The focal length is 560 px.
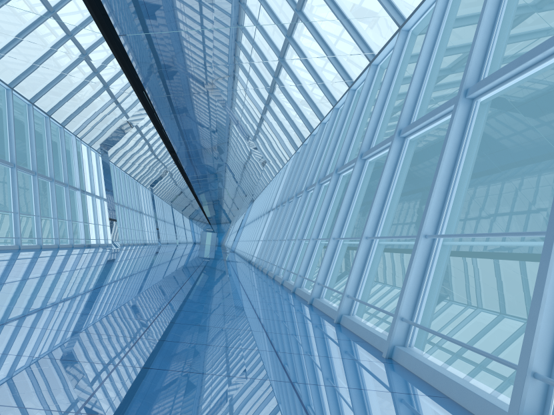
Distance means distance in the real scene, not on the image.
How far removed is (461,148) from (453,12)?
34738 mm

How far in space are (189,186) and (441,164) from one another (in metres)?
30.4

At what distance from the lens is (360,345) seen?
544 cm

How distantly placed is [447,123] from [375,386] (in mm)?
29427

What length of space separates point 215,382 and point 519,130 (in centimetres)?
3688

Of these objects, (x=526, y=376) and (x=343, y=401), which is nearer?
(x=526, y=376)

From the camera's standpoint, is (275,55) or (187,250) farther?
(187,250)

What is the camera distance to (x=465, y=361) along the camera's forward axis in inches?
1184

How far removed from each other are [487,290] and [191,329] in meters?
28.3

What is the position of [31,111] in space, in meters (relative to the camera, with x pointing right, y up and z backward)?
(-8.19, 3.08, -18.37)

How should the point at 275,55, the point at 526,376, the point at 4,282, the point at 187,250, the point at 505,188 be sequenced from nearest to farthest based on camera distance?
the point at 526,376, the point at 4,282, the point at 275,55, the point at 505,188, the point at 187,250

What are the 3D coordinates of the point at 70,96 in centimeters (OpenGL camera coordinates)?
(-555, 287, -1476)

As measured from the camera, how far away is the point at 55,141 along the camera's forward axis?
37144 millimetres

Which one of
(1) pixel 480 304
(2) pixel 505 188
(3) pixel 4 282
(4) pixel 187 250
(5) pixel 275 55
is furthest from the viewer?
(4) pixel 187 250

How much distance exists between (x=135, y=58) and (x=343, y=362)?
671 centimetres

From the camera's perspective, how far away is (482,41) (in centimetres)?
519

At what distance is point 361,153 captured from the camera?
9.11 metres

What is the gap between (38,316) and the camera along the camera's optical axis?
503 cm

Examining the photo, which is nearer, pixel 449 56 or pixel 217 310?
pixel 217 310

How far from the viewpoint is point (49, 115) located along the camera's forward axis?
2014cm

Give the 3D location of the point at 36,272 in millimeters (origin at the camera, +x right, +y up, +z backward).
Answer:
(-3780, -977, -9325)

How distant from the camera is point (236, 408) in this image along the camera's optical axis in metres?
2.99

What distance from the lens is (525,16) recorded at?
131 feet
